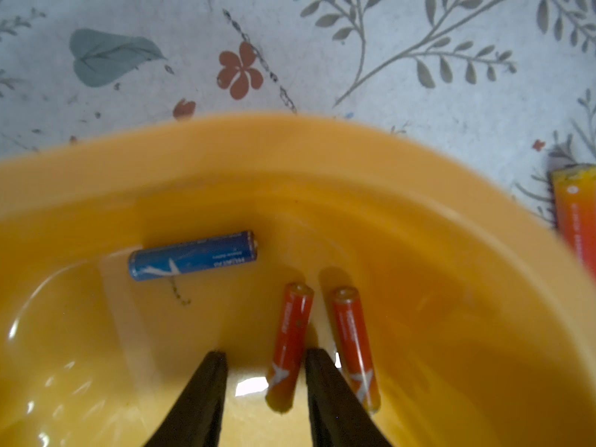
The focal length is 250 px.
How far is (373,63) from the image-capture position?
85 mm

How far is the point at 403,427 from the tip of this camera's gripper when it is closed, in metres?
0.05

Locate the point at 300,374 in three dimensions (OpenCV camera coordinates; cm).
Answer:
(0.0, 5.1, 9.1)

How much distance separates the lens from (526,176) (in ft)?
0.31

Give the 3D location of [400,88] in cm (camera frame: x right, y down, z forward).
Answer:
(3.3, -4.2, 8.7)

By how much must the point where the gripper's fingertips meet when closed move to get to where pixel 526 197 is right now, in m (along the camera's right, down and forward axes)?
(0.089, -0.058, 0.001)

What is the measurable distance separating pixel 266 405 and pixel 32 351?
0.09m

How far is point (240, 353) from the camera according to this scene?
0.291 ft

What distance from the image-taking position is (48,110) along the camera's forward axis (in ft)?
0.26

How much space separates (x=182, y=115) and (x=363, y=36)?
65mm

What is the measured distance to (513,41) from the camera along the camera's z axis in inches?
3.47

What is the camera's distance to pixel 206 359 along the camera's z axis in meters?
0.09

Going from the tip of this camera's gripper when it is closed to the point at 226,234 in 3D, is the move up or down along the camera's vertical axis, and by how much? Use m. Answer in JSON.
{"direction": "up", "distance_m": 0.046}

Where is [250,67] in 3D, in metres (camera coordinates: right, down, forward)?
(-0.017, -0.049, 0.082)

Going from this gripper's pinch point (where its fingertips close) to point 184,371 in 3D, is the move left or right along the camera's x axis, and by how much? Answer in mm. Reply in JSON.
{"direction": "left", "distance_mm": 31}

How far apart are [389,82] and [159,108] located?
78 mm

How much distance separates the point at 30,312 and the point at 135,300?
1.49 inches

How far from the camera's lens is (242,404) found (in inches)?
2.63

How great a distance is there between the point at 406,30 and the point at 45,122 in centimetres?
12.6

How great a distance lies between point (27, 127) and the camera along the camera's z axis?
7.8 cm

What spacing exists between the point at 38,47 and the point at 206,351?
115 millimetres

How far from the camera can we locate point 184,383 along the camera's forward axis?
88 mm
